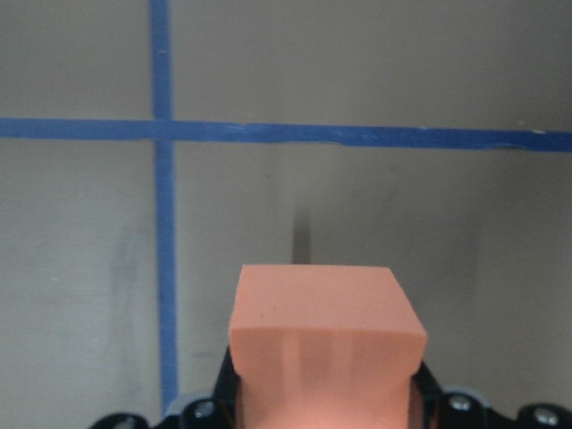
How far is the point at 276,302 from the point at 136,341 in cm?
12.3

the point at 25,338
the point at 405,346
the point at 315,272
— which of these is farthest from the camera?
the point at 25,338

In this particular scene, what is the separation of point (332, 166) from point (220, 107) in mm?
63

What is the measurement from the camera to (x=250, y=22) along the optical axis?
19.9cm

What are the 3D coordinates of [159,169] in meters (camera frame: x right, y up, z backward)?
(-0.065, 0.024, -0.211)

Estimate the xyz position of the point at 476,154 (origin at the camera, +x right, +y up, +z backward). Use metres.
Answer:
(0.094, 0.031, -0.206)

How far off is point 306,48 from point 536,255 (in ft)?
0.516

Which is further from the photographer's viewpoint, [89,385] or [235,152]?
[89,385]

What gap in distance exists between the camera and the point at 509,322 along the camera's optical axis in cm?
21.9

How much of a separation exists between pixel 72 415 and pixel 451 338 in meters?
0.214

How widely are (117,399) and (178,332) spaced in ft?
0.176

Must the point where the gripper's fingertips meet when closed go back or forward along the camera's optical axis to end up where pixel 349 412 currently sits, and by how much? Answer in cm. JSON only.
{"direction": "back", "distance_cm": 3.1}

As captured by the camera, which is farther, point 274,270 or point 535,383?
point 535,383

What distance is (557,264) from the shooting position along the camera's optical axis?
0.214 meters

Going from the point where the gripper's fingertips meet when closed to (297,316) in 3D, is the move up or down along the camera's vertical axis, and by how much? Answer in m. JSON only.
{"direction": "up", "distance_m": 0.026}

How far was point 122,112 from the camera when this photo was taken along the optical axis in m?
0.207

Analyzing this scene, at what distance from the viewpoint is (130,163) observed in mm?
211

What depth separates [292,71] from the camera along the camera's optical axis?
0.202 meters

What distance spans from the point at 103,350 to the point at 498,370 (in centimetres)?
21.5

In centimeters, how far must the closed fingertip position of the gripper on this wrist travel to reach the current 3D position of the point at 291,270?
3.8

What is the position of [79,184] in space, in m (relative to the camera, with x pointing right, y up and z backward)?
(-0.107, 0.016, -0.213)

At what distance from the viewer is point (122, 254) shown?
21.8 cm

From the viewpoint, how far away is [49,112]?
20.8 cm

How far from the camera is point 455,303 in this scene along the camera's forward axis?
0.218 m

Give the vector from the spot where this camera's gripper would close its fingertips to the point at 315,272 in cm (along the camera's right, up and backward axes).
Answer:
(-0.1, 3.5, -1.0)

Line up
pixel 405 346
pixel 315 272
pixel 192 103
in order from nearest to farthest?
pixel 405 346, pixel 315 272, pixel 192 103
